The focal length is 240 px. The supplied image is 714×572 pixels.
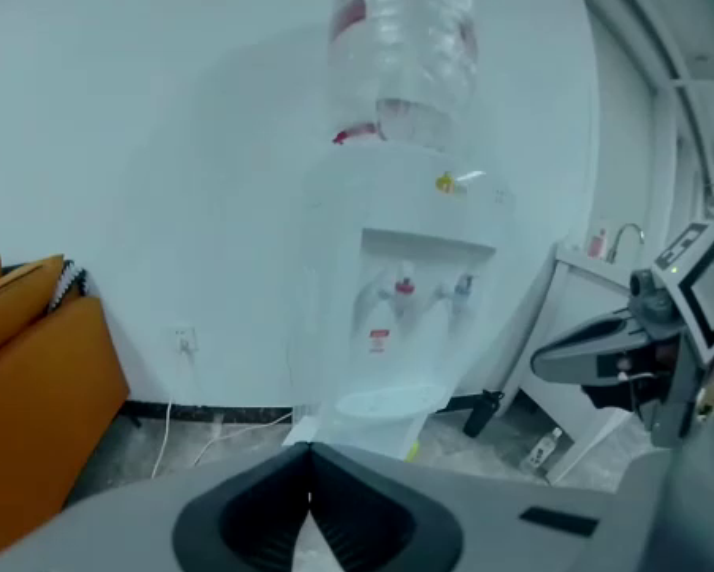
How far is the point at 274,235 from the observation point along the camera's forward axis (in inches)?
22.81

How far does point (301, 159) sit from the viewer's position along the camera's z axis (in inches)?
21.35

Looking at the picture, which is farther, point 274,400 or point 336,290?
point 274,400

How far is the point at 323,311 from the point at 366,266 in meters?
0.09

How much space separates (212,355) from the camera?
0.62m

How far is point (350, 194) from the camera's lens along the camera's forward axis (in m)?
0.27

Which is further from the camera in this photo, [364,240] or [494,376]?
[494,376]

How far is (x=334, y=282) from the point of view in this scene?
304 mm

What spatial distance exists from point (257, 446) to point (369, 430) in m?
0.45

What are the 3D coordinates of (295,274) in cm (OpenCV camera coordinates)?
(-16.3, -3.2, 62.7)

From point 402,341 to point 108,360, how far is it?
855 millimetres

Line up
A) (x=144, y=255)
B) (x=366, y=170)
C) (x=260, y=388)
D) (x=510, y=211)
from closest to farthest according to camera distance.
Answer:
(x=366, y=170)
(x=510, y=211)
(x=144, y=255)
(x=260, y=388)

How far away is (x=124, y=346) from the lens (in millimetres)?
520

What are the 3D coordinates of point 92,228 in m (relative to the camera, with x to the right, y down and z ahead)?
(-0.696, -0.194, 0.407)

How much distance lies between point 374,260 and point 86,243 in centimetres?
77.0

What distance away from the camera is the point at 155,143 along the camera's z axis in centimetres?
41.9

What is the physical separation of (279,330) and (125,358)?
55.4cm

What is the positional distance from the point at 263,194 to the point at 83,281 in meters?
0.60

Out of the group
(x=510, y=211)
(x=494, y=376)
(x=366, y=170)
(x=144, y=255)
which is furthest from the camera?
(x=494, y=376)

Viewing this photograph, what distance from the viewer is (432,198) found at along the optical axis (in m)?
0.31

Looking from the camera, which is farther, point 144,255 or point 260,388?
point 260,388

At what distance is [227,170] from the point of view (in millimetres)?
498

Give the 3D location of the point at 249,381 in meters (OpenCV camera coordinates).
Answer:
(-0.350, 0.313, 0.689)
